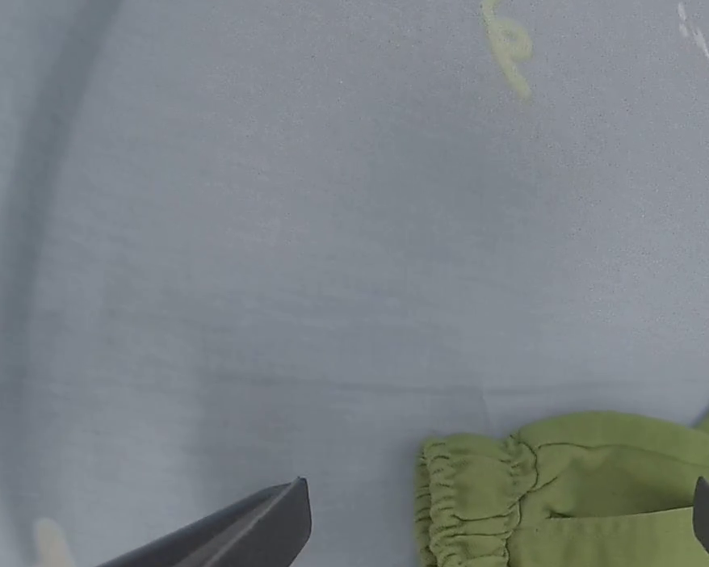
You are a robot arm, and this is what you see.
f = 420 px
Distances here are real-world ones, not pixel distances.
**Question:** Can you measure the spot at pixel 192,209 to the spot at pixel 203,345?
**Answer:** About 0.033 m

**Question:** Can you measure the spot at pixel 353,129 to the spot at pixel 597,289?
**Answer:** About 0.108 m

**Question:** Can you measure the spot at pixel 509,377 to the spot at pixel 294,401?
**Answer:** About 0.067 m

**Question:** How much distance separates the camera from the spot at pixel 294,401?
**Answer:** About 0.107 m

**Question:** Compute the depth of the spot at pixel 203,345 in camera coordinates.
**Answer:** About 0.103 m

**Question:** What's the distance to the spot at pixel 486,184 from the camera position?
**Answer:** About 0.133 m

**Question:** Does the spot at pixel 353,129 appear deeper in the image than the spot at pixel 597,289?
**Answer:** No

